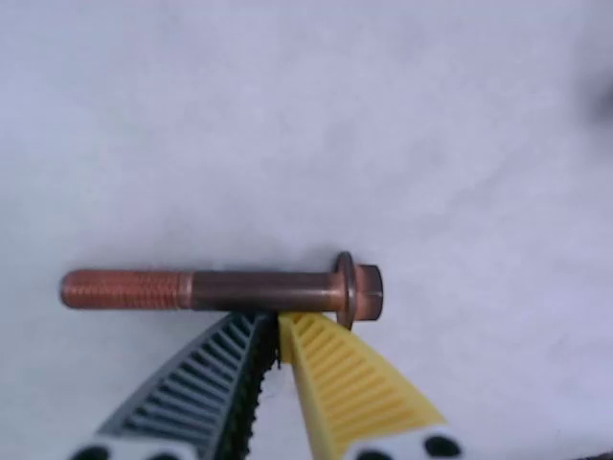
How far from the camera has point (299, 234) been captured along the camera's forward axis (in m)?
0.112

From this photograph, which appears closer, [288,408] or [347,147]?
[347,147]

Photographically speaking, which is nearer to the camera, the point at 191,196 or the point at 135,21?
the point at 135,21

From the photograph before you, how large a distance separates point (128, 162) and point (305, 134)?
0.039 metres

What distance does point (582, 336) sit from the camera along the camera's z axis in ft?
0.494

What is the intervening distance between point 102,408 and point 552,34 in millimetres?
154

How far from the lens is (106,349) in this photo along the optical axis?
119 millimetres

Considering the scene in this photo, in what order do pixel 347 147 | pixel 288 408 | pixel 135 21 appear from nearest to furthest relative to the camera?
pixel 135 21, pixel 347 147, pixel 288 408

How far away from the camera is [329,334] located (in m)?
0.108

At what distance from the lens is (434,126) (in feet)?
0.339

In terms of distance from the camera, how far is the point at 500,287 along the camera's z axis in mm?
134

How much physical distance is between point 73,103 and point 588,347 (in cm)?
17.5

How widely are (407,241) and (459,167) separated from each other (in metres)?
0.024

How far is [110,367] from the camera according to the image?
0.122 meters

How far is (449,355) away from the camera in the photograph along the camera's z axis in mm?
144

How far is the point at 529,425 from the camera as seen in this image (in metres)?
0.173

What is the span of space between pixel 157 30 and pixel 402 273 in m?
0.086

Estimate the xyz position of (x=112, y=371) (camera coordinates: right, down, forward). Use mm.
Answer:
(-55, 39, 122)

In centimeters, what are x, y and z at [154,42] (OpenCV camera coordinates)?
(-2.9, -3.6, 8.3)

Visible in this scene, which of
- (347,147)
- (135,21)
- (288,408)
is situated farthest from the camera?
(288,408)

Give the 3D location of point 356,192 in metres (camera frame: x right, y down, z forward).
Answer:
(0.012, -0.010, 0.108)

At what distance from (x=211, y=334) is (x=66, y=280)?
3.8cm
